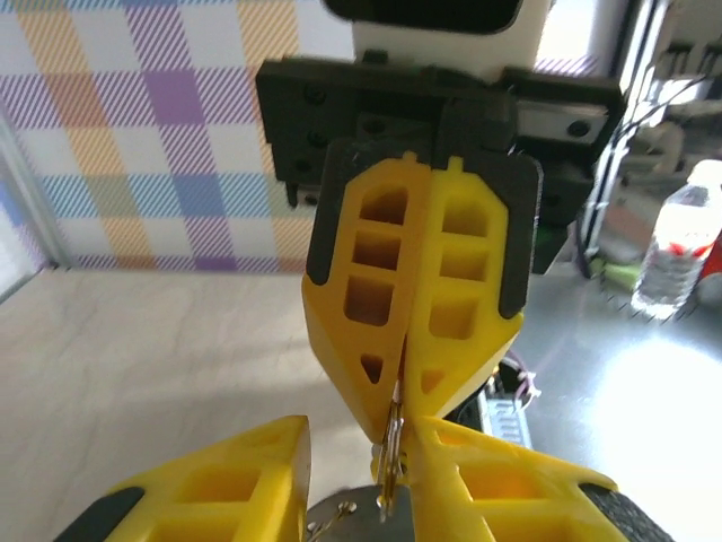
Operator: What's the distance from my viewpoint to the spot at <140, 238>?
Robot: It's about 35.2in away.
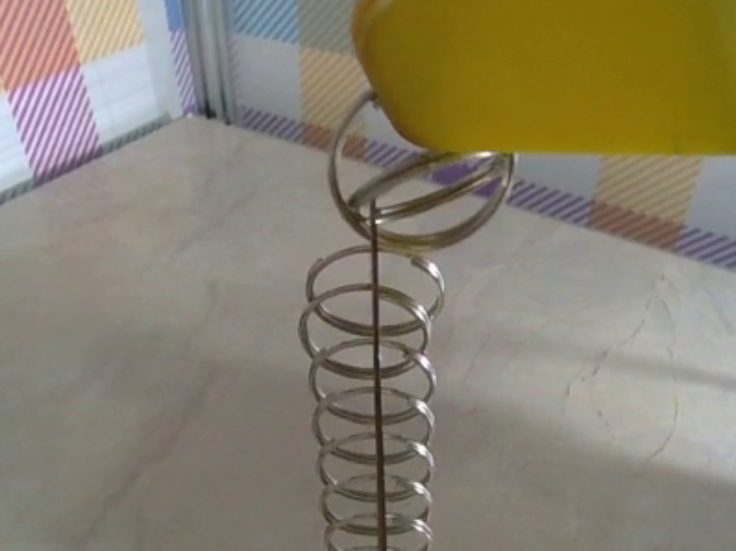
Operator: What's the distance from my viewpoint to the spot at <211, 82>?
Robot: It's about 34.8in away.
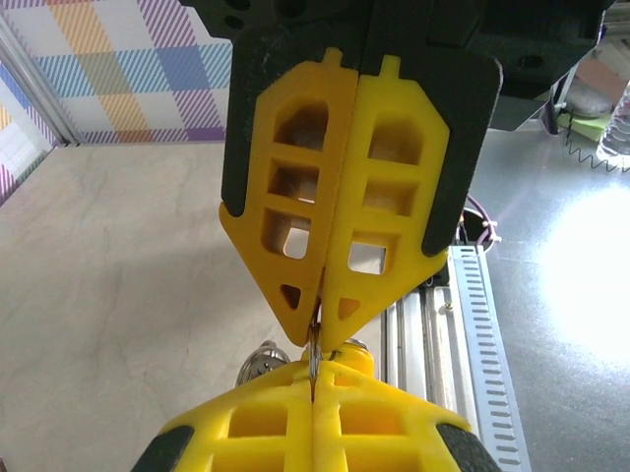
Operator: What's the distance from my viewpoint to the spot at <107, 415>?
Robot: It's about 17.1in away.
